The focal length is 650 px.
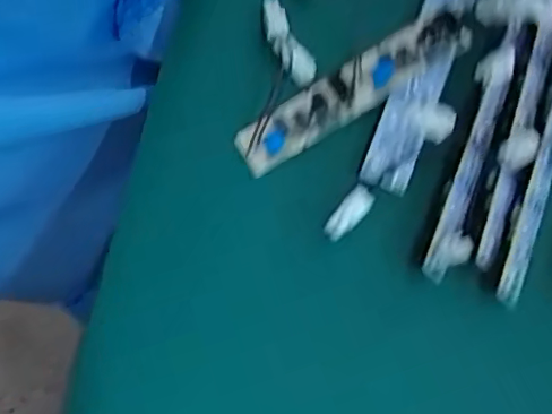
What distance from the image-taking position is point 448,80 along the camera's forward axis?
348 mm

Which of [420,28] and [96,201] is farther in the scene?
[96,201]

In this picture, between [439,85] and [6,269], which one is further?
[6,269]

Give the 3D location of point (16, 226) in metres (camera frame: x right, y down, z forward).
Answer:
(-0.169, 0.013, 0.406)

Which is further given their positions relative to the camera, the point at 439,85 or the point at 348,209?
the point at 439,85

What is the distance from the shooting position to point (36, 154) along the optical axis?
35.0 centimetres

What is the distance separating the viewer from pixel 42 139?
0.341 metres

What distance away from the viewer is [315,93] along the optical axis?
1.120 ft

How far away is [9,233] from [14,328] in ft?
2.370

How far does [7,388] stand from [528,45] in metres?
0.949

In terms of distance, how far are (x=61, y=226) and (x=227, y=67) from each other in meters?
0.157

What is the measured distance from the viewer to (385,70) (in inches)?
13.47

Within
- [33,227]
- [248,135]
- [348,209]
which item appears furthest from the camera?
[33,227]

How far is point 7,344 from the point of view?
1.037m

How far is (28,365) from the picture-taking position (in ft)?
3.430

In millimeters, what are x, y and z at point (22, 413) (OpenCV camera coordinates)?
(-411, 333, 1014)

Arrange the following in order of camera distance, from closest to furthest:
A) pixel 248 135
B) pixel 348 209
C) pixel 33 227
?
pixel 348 209
pixel 248 135
pixel 33 227

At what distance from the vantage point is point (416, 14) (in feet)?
1.175

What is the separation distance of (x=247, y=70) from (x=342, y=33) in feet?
0.243

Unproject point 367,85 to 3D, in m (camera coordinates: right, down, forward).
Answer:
(0.047, -0.063, 0.339)

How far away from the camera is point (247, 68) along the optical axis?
1.314ft

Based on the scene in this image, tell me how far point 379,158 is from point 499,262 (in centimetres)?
7.8

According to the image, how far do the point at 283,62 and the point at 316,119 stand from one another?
0.111 feet
